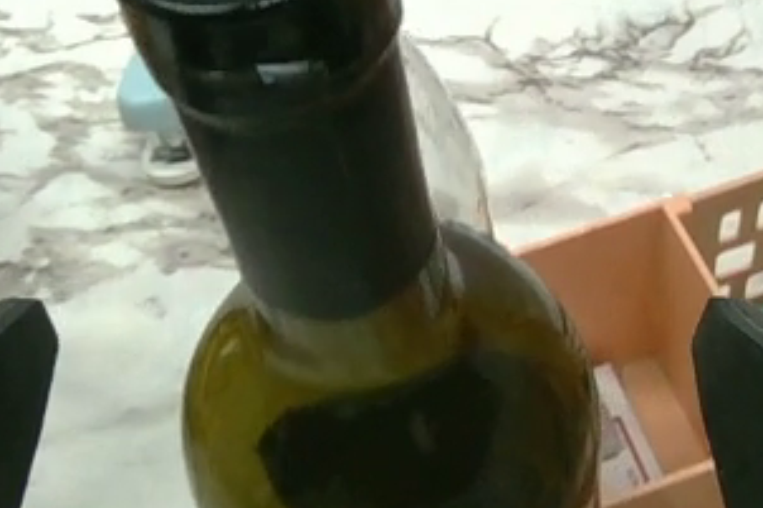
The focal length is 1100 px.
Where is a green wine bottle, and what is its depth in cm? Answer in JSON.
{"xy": [390, 385], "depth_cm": 16.4}
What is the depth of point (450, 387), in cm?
16.8
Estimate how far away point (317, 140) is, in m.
0.121
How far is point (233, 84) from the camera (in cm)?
11.2
